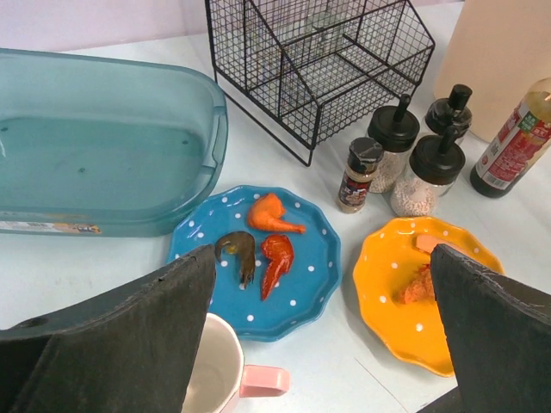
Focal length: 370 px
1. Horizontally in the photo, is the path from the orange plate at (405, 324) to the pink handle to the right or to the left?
left
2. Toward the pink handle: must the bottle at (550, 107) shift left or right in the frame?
left
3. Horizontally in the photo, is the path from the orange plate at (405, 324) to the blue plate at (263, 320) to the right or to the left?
left
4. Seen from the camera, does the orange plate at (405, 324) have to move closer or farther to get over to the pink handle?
closer
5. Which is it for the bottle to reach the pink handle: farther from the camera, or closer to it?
closer
